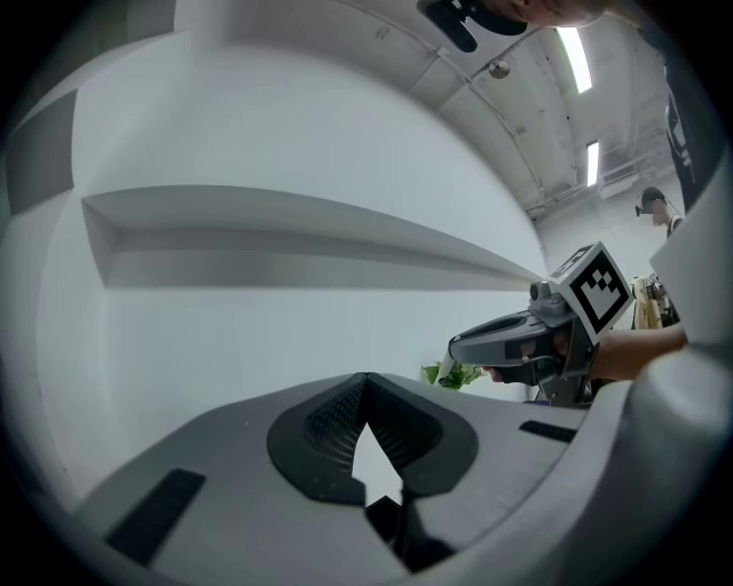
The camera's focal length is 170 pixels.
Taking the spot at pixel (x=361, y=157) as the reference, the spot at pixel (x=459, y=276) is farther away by 38.4 cm.
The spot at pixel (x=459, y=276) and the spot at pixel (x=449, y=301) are 17.6 cm apart.
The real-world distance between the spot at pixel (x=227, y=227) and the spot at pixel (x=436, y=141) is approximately 106.0 cm.
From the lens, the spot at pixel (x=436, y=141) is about 73.4 cm away.
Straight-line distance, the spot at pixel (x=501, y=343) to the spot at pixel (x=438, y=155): 89.7 cm.
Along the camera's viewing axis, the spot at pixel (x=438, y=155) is 66.3 cm out.
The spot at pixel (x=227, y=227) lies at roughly 34.0 cm from the camera.
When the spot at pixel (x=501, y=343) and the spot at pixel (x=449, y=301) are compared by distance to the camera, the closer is the spot at pixel (x=501, y=343).
